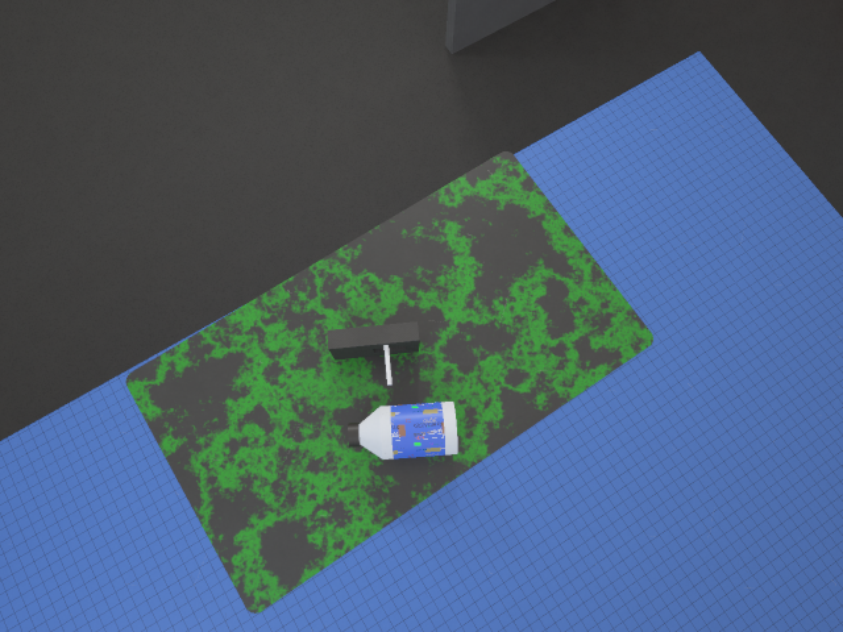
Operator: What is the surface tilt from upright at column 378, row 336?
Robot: 89°
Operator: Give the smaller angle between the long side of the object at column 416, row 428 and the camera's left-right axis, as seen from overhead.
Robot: 4°
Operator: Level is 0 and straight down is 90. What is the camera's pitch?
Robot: 74°
